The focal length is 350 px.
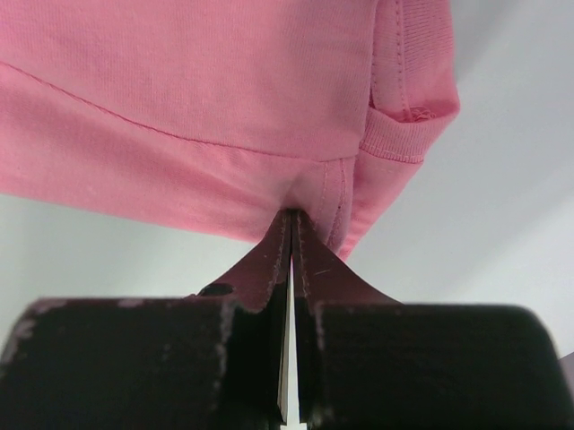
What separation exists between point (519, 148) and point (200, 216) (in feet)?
0.406

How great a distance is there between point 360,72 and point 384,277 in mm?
108

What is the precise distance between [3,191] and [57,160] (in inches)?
1.21

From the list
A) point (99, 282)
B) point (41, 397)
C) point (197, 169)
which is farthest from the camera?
point (99, 282)

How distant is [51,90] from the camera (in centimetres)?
10.7

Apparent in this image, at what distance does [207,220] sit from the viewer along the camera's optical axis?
0.131m

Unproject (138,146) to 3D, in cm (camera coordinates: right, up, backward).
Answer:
(-5.0, 2.3, -11.5)

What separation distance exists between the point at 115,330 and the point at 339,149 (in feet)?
0.295

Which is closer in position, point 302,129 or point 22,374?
point 22,374

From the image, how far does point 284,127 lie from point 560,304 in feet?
0.634

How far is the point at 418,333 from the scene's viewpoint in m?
0.030

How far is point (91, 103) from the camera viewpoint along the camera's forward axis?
10.9cm

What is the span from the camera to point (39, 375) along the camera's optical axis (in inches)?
1.11

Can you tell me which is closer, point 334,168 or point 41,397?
point 41,397

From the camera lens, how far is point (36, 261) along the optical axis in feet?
0.538

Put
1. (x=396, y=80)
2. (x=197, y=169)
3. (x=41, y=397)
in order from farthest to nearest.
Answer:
(x=197, y=169), (x=396, y=80), (x=41, y=397)

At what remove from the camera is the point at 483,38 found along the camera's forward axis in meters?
0.109

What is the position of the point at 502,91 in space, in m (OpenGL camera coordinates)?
(0.073, 0.043, -0.119)

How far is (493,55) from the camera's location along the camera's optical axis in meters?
0.112

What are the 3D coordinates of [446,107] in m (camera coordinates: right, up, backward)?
(0.046, 0.033, -0.104)

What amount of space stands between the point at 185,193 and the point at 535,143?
13.2 cm

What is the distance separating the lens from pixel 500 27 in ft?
0.351

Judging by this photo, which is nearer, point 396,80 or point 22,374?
point 22,374
